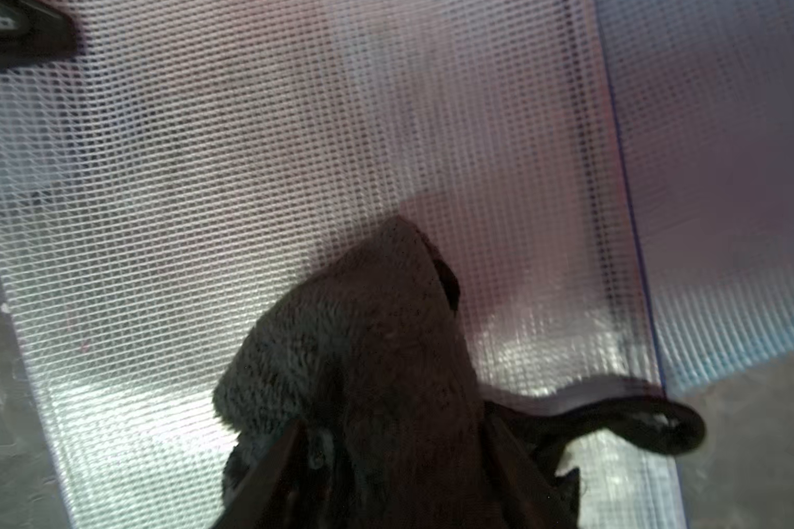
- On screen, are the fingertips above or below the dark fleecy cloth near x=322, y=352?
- below
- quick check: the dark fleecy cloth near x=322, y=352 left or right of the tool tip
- left
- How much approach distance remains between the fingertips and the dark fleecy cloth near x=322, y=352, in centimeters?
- approximately 1.1 cm
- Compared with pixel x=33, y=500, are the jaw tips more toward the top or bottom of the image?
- top
